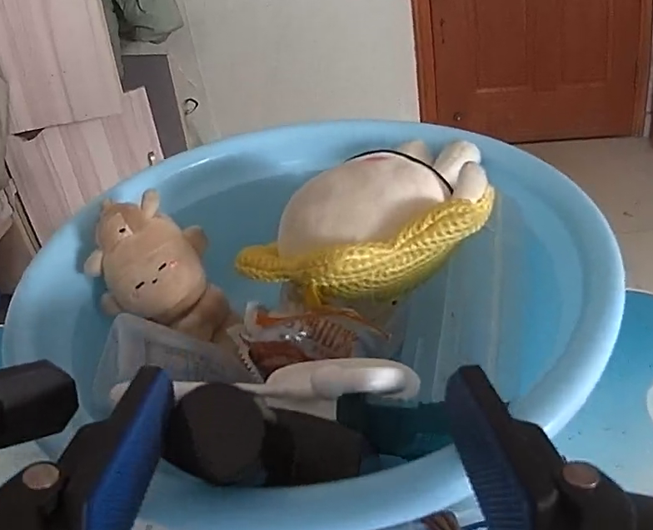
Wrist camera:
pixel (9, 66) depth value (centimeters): 78.5
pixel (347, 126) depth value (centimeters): 30.0
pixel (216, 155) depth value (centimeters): 29.6
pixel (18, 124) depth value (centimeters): 86.2
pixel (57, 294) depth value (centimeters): 20.6
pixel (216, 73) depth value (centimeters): 151.2
